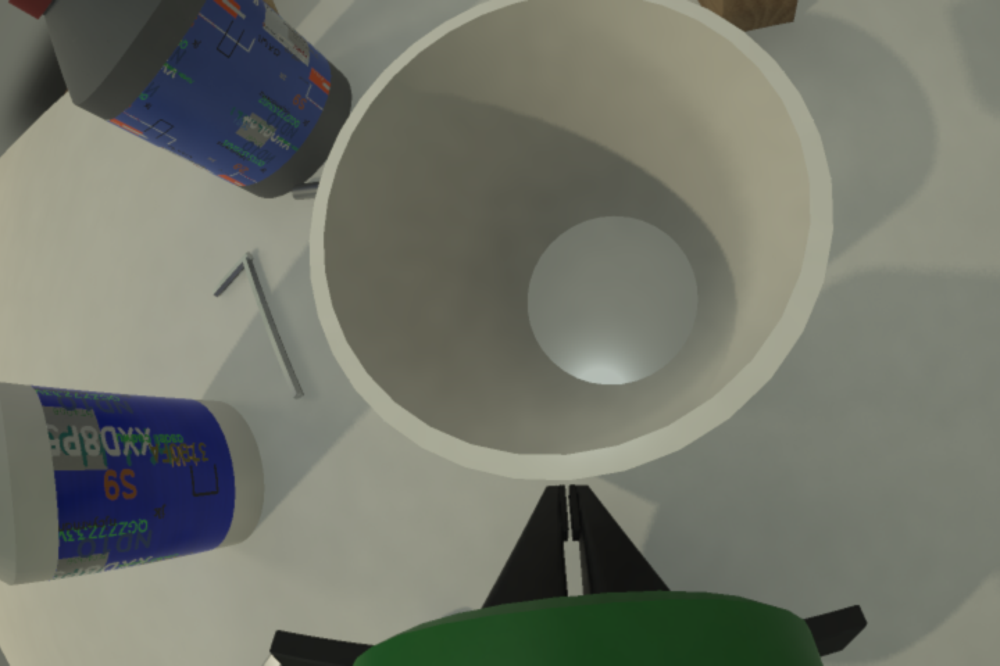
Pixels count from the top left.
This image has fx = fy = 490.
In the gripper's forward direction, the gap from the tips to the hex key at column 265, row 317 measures 6.3 centimetres.
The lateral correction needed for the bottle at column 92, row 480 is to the left.
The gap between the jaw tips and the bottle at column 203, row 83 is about 15.9 centimetres.
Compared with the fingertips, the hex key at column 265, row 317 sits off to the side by 10.8 centimetres left.
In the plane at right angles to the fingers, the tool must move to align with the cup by 0.2 centimetres right and 5.2 centimetres up.
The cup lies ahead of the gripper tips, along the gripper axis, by 4.6 centimetres.
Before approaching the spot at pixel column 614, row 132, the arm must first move 0.9 centimetres right and 8.4 centimetres up.
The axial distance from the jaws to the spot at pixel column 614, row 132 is 2.0 centimetres.
